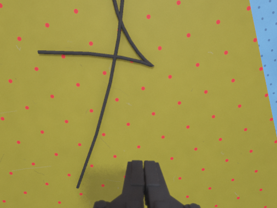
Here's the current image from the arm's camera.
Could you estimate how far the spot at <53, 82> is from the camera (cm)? It's 16.8 centimetres away.
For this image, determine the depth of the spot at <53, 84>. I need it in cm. The spot at <53, 84> sits about 16.8 centimetres away.
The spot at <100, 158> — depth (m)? Somewhere near 0.189 metres.
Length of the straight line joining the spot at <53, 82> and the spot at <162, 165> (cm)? Roughly 15.2 centimetres.
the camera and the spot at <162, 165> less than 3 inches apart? no
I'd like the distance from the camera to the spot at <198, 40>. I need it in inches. That's 6.7 inches.
